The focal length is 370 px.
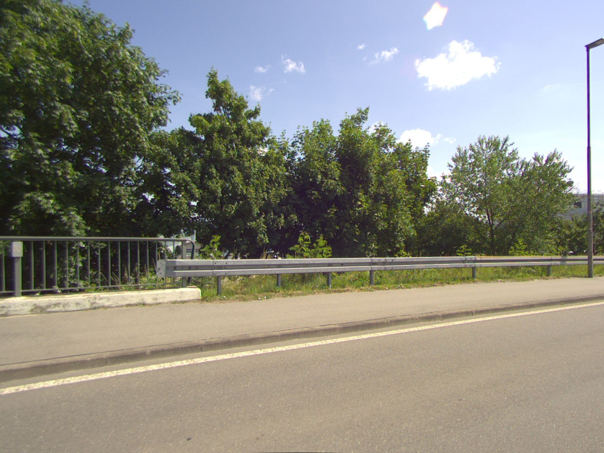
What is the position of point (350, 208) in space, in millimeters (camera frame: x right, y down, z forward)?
(1518, -543, 11543)

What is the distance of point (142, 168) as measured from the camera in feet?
40.1

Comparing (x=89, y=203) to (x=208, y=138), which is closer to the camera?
(x=89, y=203)

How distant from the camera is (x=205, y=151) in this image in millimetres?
9394

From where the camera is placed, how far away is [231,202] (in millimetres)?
9599

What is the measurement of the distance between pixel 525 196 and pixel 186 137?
46.1ft

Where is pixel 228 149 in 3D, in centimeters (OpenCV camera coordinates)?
(-187, -187, 945)

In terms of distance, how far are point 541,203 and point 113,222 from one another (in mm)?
17295

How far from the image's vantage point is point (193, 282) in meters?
7.99

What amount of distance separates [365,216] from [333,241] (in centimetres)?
132

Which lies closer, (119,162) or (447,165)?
(119,162)

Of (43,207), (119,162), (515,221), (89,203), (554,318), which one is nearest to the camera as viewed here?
(554,318)

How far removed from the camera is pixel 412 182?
17.4m

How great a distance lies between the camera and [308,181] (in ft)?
38.3

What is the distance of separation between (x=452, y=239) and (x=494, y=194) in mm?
2655

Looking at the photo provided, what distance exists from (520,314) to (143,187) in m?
9.53

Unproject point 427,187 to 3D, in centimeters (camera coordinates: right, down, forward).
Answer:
(582, -173, 1730)

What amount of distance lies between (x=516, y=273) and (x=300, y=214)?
7.44m

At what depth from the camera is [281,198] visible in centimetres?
1145

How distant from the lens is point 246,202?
926 cm

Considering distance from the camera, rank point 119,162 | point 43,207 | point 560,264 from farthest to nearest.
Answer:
point 560,264 → point 119,162 → point 43,207

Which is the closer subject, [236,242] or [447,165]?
[236,242]

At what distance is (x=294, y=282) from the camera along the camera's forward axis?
8.82 metres
